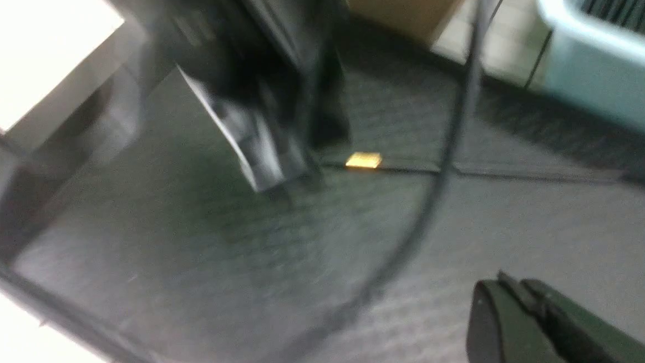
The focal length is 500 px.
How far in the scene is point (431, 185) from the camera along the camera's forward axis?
0.348 m

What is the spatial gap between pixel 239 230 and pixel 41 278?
0.398ft

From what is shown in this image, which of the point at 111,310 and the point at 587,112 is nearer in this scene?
the point at 111,310

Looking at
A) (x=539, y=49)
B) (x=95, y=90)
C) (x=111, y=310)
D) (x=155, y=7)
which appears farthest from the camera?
(x=539, y=49)

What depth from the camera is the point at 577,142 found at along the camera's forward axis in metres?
0.371

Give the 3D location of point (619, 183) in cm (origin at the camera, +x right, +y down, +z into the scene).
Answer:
(20.8, 0.2, 35.3)

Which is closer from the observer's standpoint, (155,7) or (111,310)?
(155,7)

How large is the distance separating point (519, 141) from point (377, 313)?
0.558 ft

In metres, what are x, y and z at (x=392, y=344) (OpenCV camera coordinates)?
(0.040, 0.094, 0.291)

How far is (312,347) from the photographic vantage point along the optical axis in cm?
28.9

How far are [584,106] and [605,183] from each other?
0.199ft

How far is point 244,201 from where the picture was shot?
1.106 ft

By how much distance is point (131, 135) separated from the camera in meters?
0.363

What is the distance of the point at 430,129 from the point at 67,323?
0.884 feet

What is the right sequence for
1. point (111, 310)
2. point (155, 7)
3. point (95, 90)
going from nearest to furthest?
point (155, 7) → point (111, 310) → point (95, 90)

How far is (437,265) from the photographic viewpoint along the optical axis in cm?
31.7

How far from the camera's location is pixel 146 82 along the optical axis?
0.379 metres

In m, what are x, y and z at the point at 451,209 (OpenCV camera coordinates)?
(0.087, 0.019, 0.339)

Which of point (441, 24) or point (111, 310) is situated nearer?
point (111, 310)

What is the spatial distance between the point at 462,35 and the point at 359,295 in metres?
0.251

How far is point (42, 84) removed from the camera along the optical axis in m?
0.381

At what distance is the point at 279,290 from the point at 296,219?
0.162 ft

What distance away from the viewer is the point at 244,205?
33.6cm
